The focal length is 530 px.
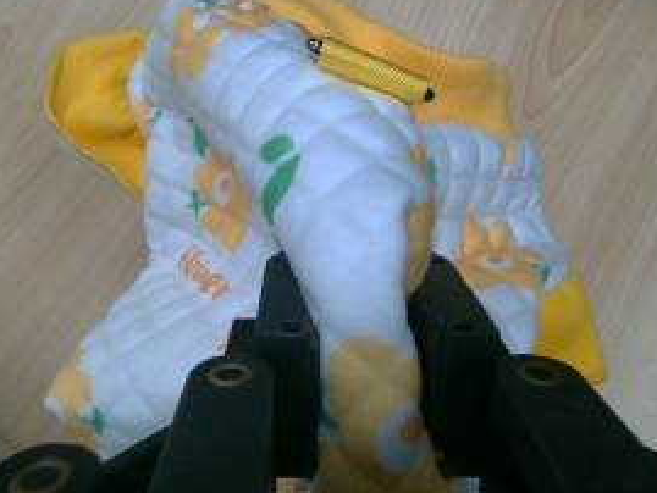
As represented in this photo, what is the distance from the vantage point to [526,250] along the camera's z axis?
157 mm

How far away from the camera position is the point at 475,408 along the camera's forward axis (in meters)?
0.08

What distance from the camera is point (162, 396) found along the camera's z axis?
10.3 centimetres

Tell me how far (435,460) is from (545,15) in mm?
272

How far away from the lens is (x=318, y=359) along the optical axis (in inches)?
3.23

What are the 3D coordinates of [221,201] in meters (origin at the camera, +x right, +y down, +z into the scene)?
(-0.028, -0.012, 0.136)

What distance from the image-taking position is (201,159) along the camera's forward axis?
14.2 centimetres

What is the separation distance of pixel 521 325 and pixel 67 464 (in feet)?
0.33

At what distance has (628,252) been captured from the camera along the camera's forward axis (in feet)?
0.84

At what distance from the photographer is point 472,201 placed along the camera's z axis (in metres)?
0.15

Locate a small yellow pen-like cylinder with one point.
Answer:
(370, 69)

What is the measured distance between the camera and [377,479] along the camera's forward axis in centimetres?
7.8

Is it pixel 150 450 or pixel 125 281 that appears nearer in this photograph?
pixel 150 450

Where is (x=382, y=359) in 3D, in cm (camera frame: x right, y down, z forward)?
(0.8, 1.7, 8.0)

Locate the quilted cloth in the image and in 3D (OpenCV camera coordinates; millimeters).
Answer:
(321, 198), at (-1, -8, 88)

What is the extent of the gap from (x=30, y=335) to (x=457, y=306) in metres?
0.24

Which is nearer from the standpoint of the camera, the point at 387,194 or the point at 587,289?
the point at 387,194

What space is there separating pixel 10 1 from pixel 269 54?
28.0 centimetres
